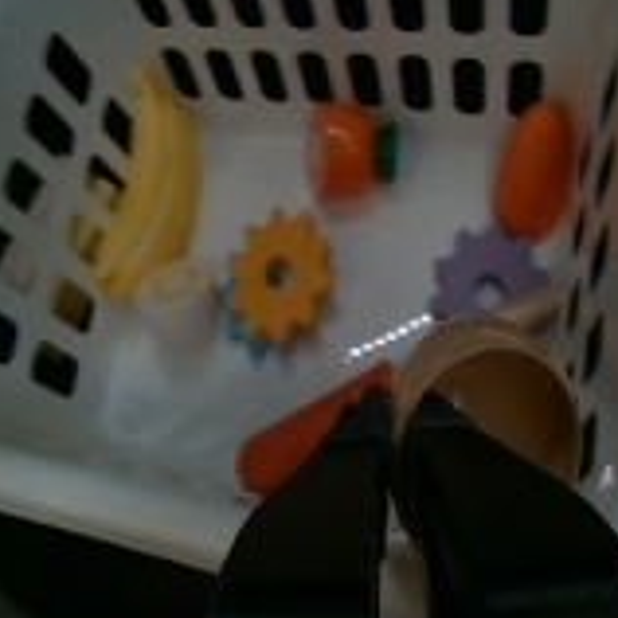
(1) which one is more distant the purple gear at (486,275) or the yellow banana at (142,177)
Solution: the yellow banana
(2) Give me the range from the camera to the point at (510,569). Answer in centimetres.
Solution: 7.3 centimetres
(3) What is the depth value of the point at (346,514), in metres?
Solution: 0.088 metres
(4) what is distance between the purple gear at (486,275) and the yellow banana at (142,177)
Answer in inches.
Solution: 6.9 inches
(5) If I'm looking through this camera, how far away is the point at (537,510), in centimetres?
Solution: 8.3 centimetres
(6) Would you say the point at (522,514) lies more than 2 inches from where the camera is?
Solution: yep
